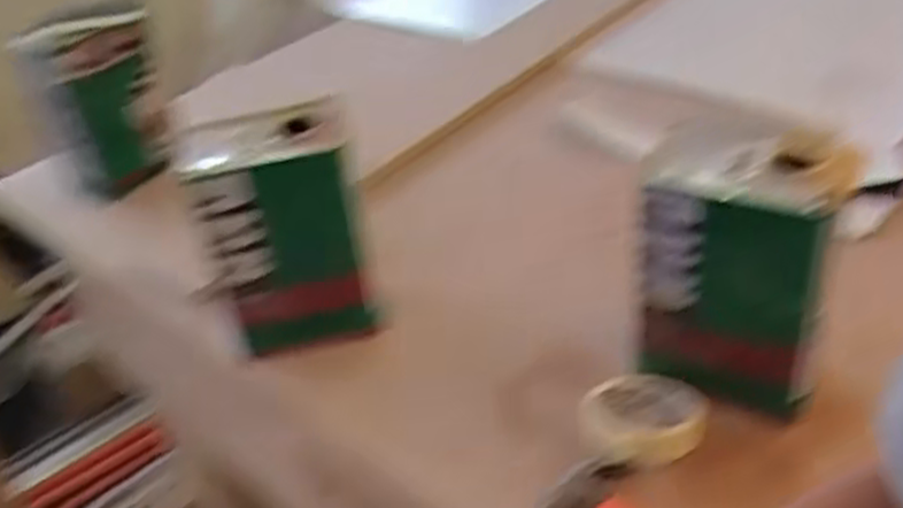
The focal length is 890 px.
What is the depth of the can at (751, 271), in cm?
76.9
